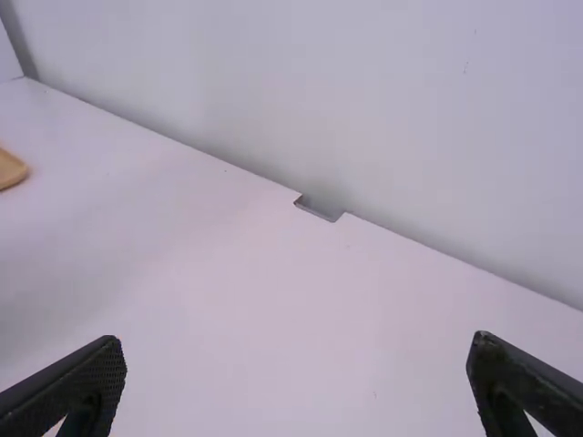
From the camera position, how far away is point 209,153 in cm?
60.3

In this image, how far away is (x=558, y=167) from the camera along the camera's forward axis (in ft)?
1.102

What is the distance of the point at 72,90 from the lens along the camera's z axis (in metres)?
0.738

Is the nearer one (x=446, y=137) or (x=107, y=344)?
(x=107, y=344)

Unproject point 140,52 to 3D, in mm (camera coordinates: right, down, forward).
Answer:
(-244, -274, 569)

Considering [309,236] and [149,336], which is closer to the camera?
[149,336]

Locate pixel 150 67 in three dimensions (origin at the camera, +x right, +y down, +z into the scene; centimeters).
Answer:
(-23.0, -25.1, 57.4)

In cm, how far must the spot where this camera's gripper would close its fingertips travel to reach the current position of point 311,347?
23.8

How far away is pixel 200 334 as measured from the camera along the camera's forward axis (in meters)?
0.322

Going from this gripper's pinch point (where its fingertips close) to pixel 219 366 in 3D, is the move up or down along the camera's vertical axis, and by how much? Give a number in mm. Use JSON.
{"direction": "down", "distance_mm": 86}

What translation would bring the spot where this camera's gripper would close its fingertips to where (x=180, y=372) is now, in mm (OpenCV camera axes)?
(-93, 89, 198)

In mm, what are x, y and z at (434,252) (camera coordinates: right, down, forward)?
(171, 36, 428)

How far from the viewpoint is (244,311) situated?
344mm

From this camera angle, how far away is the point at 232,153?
57.2cm

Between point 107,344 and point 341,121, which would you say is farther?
point 341,121

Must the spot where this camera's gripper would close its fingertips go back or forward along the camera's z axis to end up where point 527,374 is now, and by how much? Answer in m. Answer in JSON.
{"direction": "back", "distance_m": 0.024}

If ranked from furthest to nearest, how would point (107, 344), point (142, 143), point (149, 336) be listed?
point (142, 143) > point (149, 336) > point (107, 344)

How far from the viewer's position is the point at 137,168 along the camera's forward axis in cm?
52.4

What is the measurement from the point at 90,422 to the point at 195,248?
0.330m

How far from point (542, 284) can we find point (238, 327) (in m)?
0.344

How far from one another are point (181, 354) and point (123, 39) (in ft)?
1.722

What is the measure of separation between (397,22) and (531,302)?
0.322m

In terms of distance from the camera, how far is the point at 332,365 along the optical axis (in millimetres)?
307

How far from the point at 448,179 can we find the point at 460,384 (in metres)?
0.214

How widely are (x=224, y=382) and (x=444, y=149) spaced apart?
319 mm

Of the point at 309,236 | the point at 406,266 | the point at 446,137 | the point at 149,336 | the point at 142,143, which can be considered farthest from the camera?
the point at 142,143

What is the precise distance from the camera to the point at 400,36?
1.160ft
